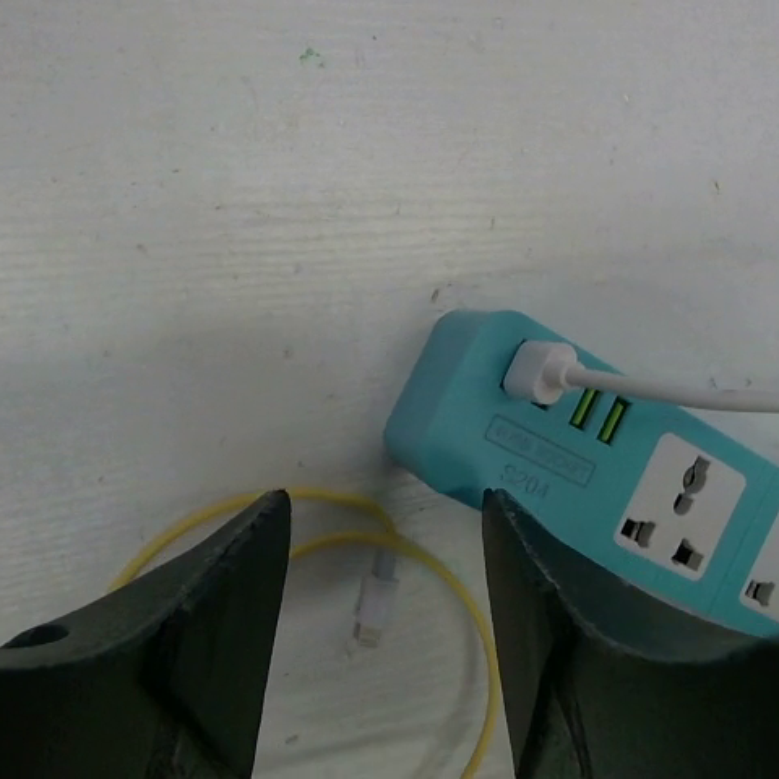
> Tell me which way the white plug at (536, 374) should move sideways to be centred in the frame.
left
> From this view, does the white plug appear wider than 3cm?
no
